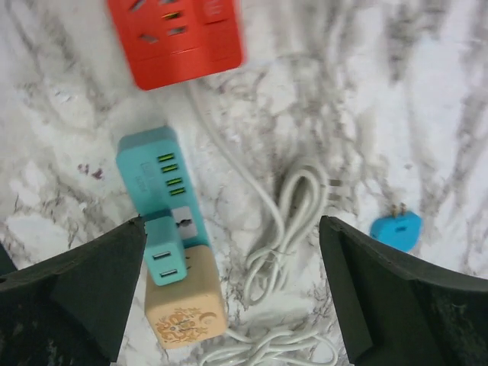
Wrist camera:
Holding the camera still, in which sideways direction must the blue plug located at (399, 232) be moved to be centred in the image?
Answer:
Left
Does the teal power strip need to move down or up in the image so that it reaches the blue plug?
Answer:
Down
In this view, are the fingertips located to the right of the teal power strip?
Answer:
Yep
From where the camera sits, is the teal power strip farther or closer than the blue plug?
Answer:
Closer
